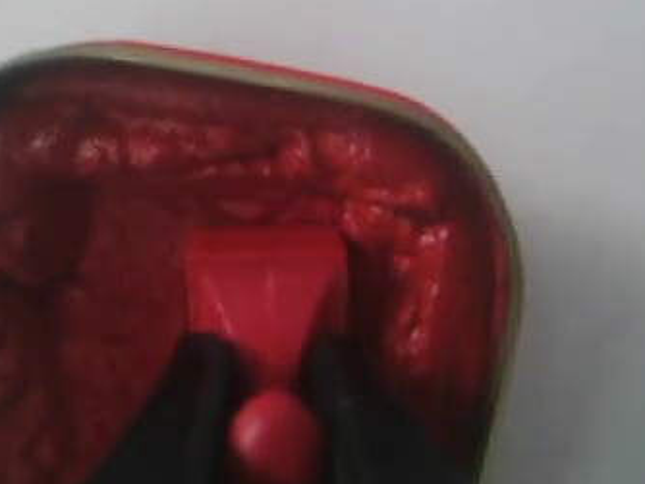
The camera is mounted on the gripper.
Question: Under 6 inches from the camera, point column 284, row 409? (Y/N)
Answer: Y

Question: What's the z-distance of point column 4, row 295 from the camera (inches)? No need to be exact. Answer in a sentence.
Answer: Along the camera's viewing axis, point column 4, row 295 is 5 inches out.

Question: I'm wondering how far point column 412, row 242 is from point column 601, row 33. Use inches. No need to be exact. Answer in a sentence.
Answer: distance from point column 601, row 33 to point column 412, row 242 is roughly 3 inches

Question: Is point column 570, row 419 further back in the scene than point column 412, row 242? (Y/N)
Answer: Y

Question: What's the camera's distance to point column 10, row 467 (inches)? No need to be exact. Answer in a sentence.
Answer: The camera is separated from point column 10, row 467 by 5 inches.

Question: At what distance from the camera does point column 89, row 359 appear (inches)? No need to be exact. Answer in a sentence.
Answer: In camera coordinates, point column 89, row 359 has a depth of 5 inches.

